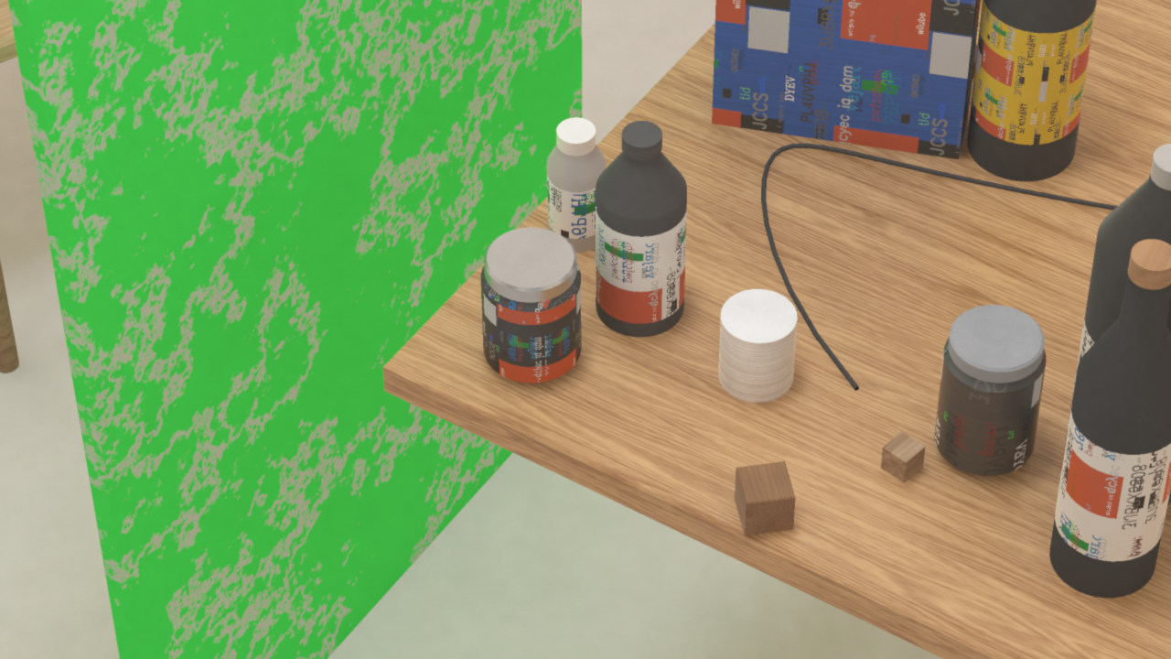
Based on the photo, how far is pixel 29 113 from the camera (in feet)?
8.092

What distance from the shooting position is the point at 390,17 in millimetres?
2864

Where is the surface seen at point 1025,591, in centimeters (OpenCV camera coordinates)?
(31.4, 18.7, 226.5)

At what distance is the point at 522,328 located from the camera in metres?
2.363

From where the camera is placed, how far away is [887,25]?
2506 millimetres

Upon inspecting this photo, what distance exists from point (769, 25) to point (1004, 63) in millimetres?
189

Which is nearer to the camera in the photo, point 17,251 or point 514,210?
point 514,210

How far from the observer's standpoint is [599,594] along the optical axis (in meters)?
3.343

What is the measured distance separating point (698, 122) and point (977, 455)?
44.3 cm

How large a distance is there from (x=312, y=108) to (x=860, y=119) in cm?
51.7

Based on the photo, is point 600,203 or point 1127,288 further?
point 600,203

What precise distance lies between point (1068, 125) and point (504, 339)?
1.659ft

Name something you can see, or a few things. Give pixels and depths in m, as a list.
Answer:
- bottle [640,237]: 2.371 m
- block [903,457]: 2.326 m

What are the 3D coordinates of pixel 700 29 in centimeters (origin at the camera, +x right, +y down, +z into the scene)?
(14.4, -37.6, 399.4)

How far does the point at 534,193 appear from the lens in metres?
3.273

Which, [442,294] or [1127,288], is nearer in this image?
[1127,288]

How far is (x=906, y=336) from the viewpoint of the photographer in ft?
8.023

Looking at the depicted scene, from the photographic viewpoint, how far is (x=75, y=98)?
248.1 cm
